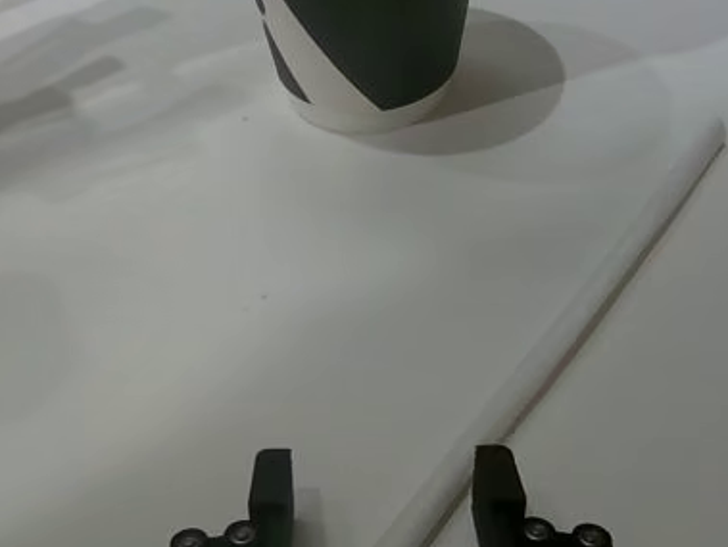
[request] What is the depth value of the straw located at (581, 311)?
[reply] 8 inches
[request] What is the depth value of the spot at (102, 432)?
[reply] 8 inches
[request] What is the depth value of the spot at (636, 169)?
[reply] 10 inches
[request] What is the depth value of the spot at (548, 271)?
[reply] 9 inches
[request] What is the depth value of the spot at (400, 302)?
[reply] 9 inches
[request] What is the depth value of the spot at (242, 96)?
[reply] 11 inches
